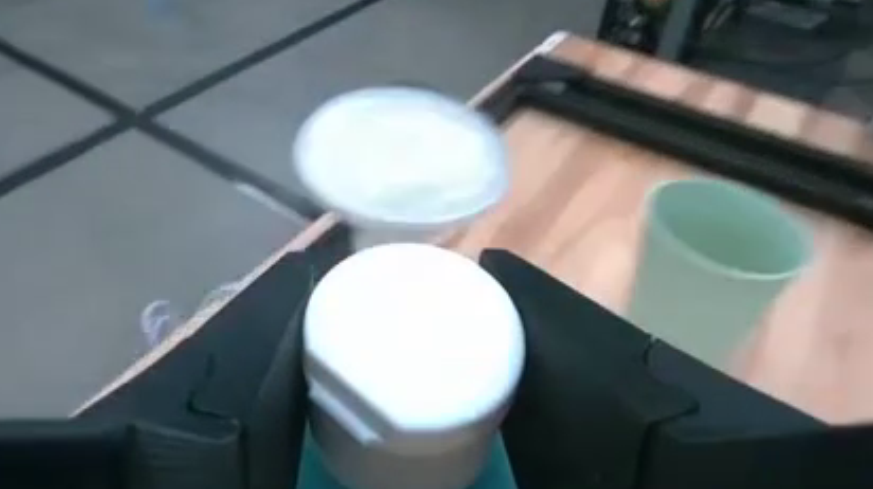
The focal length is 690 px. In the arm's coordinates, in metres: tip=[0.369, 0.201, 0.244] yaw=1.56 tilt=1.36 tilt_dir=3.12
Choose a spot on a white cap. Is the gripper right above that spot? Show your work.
White cap: at (414, 350)
Going straight down, the gripper lands: below the picture
Error right in the picture: about -0.002 m
Error up in the picture: about -0.024 m (as if seen from straight overhead; perspective puts the point's pixel above the landing spot)
Picture right, in the arm's axes = (cos(yaw), sin(yaw)) = (cos(1.56), sin(1.56)) = (0.011, 1.000)
Picture up, in the arm's axes = (-sin(yaw), cos(yaw)) = (-1.000, 0.011)
Move = error right * picture right + error up * picture up = -0.002 * (0.011, 1.000) + (-0.024) * (-1.000, 0.011) = (0.024, -0.002) m
New position = tip + move = (0.369, 0.201) + (0.024, -0.002) = (0.393, 0.199) m
Length of the move = sqrt(0.024^2 + (-0.002)^2) = 0.024 m
Lined up (within 0.02 m)? 0.024 >= 0.02, so no
